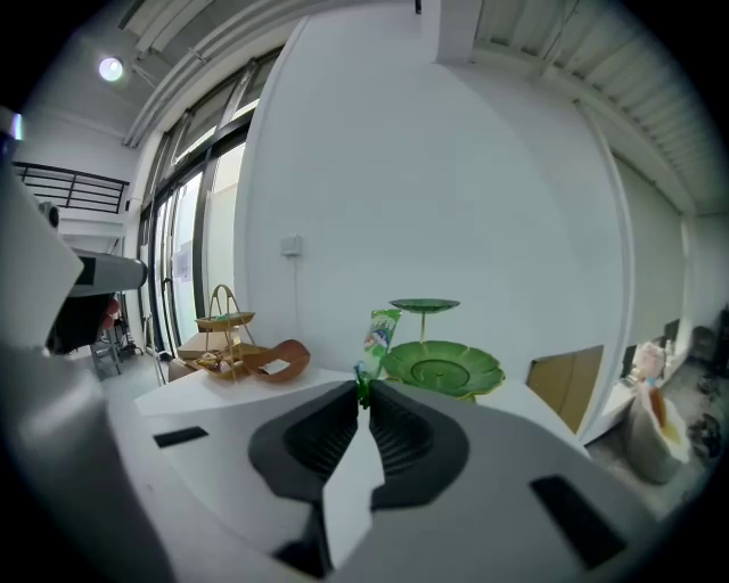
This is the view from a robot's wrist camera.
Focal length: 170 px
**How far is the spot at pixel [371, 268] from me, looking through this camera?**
66.4 cm.

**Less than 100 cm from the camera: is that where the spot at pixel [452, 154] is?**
Yes.

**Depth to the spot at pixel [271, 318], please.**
77.6 cm.

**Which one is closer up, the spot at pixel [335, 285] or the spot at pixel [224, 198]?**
The spot at pixel [335, 285].

